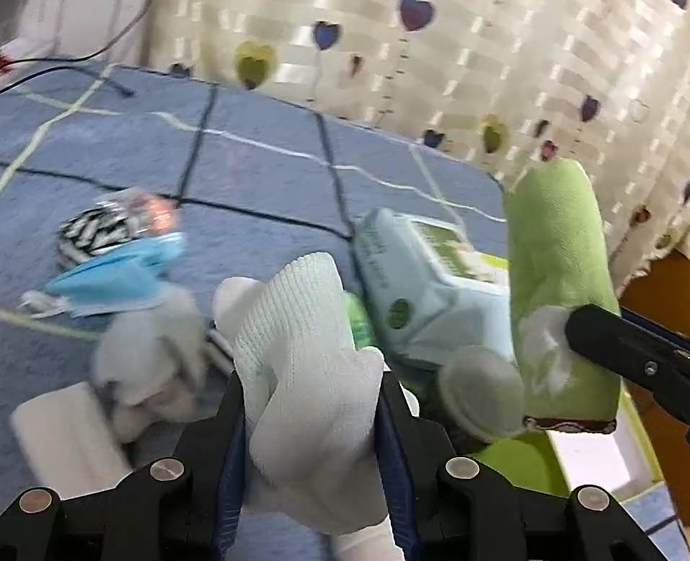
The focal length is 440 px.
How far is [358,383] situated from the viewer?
102 mm

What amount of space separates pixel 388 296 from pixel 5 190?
1.086ft

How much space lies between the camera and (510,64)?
71.0 centimetres

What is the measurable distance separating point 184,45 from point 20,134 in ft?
0.992

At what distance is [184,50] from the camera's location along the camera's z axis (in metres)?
0.552

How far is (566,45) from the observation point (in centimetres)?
64.5

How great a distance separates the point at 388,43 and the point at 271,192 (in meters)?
0.427

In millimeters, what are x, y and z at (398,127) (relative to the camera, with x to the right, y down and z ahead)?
(101, -280, 778)

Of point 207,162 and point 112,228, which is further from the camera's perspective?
point 207,162

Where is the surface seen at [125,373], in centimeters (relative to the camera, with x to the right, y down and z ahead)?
(-10.9, 4.7, 19.9)

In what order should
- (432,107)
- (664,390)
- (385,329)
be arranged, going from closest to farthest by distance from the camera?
(664,390) < (385,329) < (432,107)

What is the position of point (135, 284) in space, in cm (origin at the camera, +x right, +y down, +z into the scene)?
(-10.4, 0.2, 20.5)

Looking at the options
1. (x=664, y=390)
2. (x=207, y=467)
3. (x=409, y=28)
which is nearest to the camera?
(x=207, y=467)

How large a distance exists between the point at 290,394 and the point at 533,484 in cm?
20.0

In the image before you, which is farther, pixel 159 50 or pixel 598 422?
pixel 159 50

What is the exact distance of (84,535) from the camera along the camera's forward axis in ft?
0.192

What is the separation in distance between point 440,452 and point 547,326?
93 mm

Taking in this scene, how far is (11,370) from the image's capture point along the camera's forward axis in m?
0.197

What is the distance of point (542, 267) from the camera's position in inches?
6.50

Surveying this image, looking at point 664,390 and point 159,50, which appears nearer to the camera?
point 664,390

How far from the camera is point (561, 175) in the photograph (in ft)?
0.522

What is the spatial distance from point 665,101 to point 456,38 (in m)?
0.534

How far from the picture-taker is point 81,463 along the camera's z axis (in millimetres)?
168
